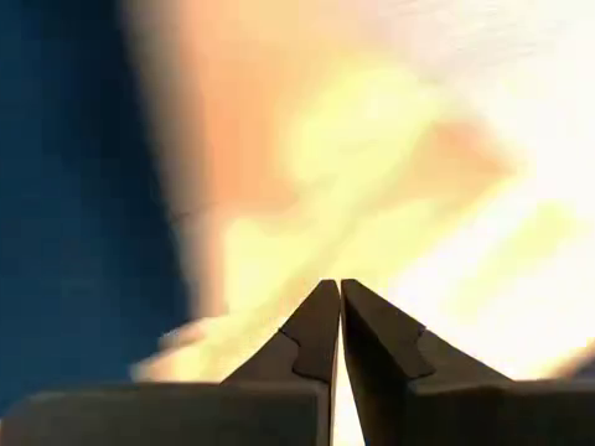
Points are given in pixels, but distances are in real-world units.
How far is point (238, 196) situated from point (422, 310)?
110 millimetres

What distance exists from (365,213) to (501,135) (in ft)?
0.167

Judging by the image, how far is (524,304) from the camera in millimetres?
211

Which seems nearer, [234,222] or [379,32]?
[379,32]

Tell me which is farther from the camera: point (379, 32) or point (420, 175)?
point (420, 175)

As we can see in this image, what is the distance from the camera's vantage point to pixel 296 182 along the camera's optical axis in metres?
0.115

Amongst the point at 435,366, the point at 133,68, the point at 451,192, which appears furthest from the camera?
the point at 451,192

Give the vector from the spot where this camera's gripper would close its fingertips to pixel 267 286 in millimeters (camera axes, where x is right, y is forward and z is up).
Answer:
(-22, 29, -2)

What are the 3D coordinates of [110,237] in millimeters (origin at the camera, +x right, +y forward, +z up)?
(-50, 107, -4)

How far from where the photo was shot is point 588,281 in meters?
0.221

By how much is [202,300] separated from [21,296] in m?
0.050

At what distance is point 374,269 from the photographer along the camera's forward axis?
151 mm

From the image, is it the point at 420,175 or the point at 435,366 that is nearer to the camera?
the point at 435,366

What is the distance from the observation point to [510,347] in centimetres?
24.2

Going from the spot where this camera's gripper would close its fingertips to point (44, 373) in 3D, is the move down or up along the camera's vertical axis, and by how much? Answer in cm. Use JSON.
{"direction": "down", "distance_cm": 2.9}

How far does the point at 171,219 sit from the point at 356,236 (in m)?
0.061

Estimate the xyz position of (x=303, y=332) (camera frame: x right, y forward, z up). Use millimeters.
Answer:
(1, 71, -20)

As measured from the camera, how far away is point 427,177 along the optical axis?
130mm

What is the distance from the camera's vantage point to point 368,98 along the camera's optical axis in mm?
106

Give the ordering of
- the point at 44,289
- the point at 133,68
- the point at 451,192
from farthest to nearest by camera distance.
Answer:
1. the point at 451,192
2. the point at 44,289
3. the point at 133,68

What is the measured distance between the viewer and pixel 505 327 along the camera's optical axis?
0.222m

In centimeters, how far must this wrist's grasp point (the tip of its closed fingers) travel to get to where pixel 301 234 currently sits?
2.7

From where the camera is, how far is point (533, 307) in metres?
0.218

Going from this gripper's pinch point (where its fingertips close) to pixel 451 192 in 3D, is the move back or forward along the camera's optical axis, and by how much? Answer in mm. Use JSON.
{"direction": "forward", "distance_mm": 29}

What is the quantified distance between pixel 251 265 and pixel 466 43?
0.291 ft

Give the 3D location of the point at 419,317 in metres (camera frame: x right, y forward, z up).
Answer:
(0.056, 0.183, -0.044)

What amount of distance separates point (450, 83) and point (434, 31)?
0.016 m
